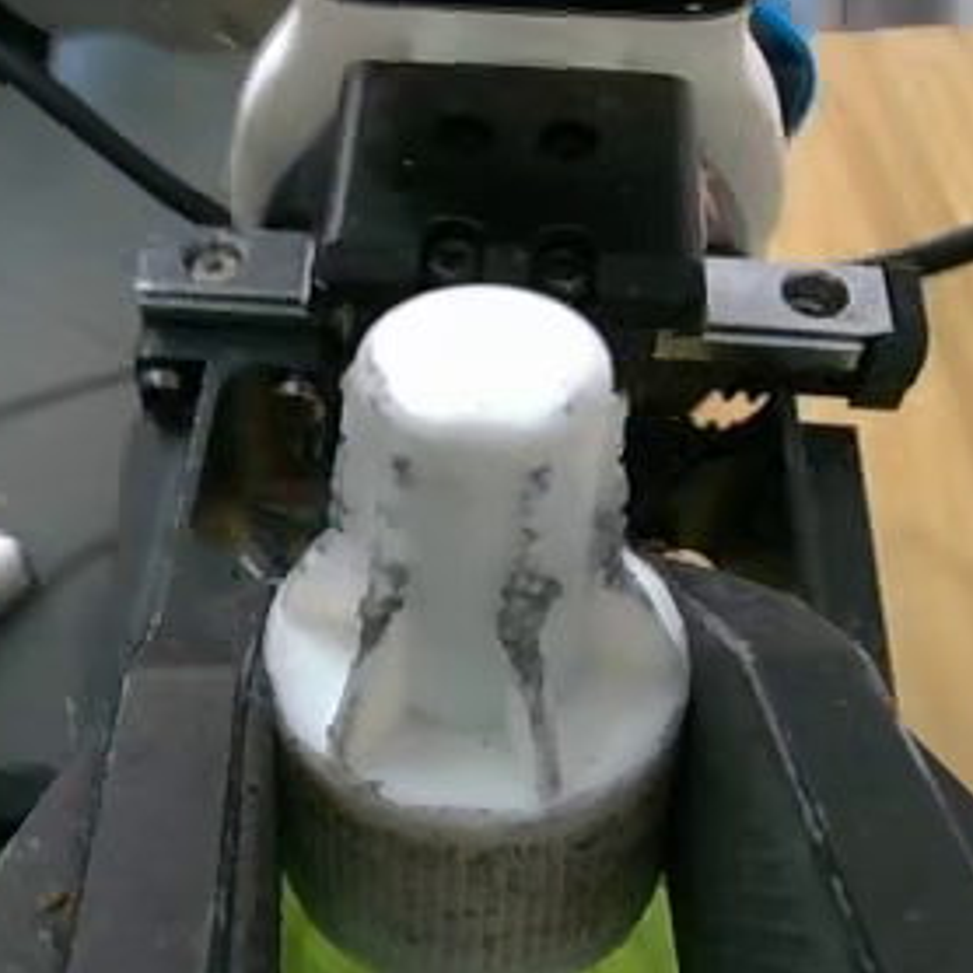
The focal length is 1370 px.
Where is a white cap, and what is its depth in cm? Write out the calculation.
Pixel: (470, 645)
Endpoints: (269, 667), (675, 620)
Apparent size = √((675 - 269)² + (667 - 620)²) = 409 px
Real size ≈ 2.4 cm
Depth = focal length · real size / apparent size = 1370 · 2.4 / 409 = 8.0 cm
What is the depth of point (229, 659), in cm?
7.9
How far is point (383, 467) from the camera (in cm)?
7.3
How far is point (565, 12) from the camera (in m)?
0.124
